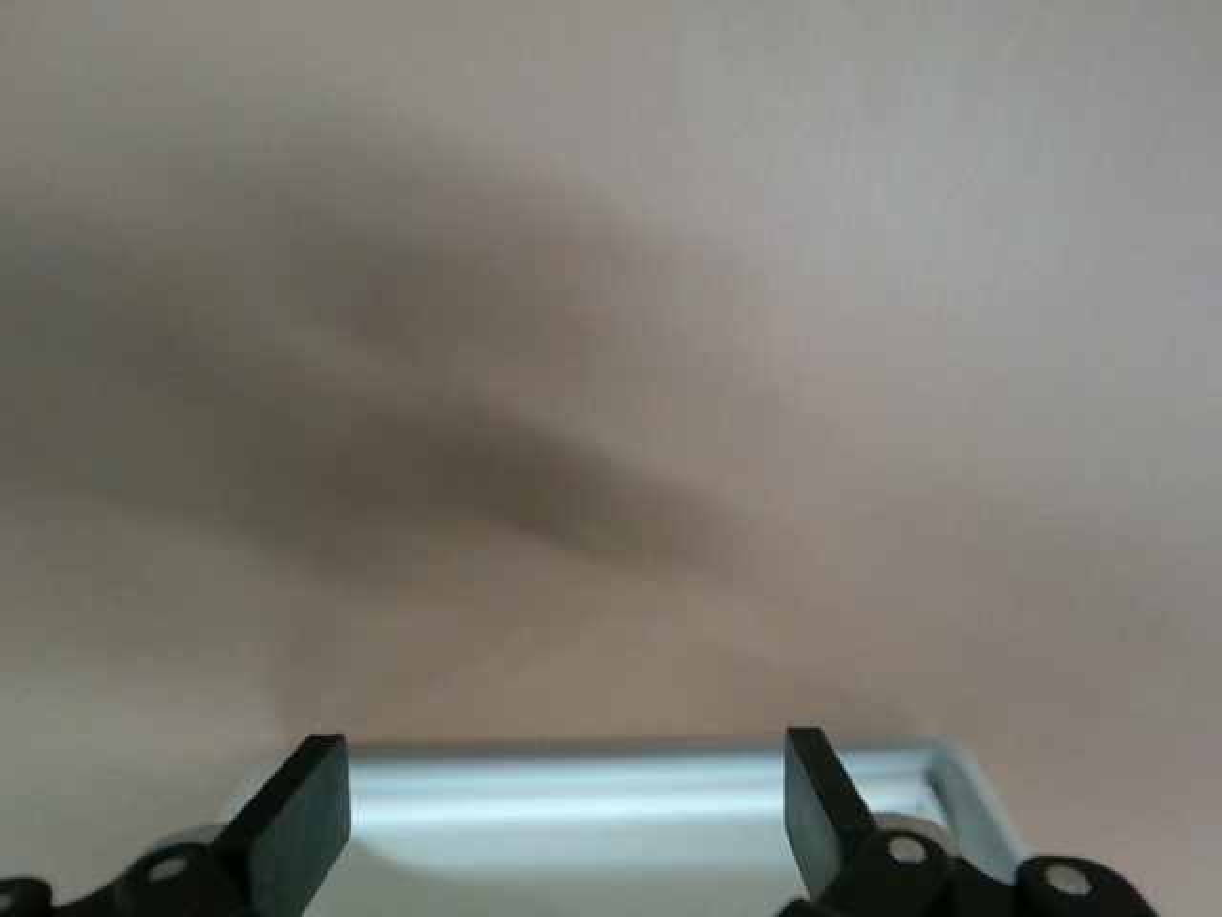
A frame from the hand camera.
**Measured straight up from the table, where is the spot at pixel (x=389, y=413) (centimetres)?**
0.0

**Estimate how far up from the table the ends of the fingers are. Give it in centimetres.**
11.0

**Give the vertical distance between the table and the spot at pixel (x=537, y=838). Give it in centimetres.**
3.0

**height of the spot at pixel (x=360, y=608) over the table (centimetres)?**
0.0

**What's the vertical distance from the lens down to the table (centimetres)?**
23.8

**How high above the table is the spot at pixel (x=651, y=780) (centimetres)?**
1.6

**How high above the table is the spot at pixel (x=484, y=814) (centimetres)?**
2.5

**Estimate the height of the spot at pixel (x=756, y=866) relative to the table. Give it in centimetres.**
3.2

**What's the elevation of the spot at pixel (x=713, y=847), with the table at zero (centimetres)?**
2.9

